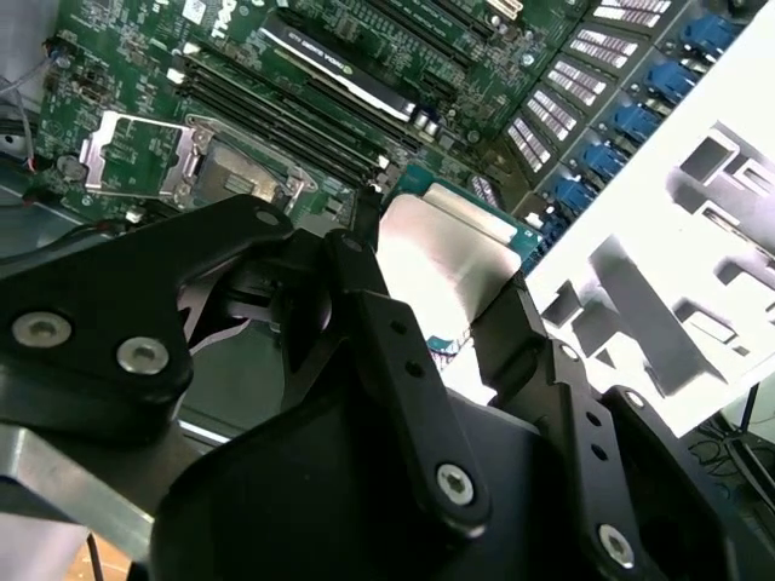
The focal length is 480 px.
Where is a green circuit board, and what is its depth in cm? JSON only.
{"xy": [455, 57], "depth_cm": 30.0}
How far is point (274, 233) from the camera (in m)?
0.11
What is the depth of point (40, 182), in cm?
36.1
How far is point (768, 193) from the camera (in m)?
0.34
